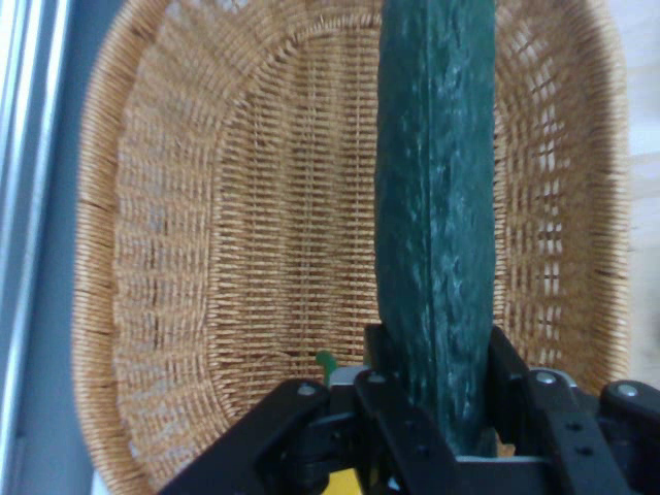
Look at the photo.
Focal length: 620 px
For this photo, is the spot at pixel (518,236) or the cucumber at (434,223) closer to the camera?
cucumber at (434,223)
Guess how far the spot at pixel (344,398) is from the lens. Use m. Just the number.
0.138
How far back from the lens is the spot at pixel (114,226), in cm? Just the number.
33.5
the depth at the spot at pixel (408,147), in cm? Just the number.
15.5
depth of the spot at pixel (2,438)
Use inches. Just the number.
15.7
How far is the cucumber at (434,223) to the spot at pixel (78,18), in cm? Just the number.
36.2
